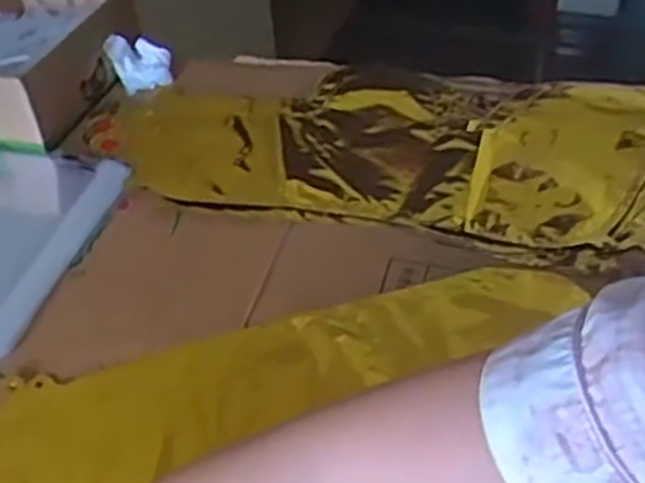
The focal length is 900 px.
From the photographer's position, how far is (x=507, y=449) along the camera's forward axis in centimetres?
29.2

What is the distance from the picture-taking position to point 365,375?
0.557 metres

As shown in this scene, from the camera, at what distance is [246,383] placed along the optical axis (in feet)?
1.753

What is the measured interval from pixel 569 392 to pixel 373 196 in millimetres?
432

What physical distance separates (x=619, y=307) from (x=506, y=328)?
298 mm

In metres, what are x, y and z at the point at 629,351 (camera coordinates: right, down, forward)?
(0.093, 0.033, 0.276)

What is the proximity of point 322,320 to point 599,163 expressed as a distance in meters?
0.286

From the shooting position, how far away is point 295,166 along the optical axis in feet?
2.373

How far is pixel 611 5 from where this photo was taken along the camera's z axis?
2763mm

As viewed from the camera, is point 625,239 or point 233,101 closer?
point 625,239

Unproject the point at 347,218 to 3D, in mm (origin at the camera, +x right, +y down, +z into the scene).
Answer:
(18, -17, 666)

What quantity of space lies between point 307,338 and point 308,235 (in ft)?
0.350

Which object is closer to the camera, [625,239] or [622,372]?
[622,372]

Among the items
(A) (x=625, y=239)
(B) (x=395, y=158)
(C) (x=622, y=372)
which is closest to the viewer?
(C) (x=622, y=372)

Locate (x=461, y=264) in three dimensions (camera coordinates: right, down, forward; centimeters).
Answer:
(9.6, 1.6, 62.7)

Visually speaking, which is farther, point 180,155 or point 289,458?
point 180,155

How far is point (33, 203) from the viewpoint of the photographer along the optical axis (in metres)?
0.815

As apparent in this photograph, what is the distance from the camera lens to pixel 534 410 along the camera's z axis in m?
0.289

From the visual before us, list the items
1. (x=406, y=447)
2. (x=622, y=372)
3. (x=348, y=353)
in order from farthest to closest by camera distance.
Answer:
(x=348, y=353) → (x=406, y=447) → (x=622, y=372)

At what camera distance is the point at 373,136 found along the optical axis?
73.4cm

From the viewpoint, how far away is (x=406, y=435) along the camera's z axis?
31.7 cm

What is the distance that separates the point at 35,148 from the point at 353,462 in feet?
1.692

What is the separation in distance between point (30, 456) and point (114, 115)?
1.175 ft
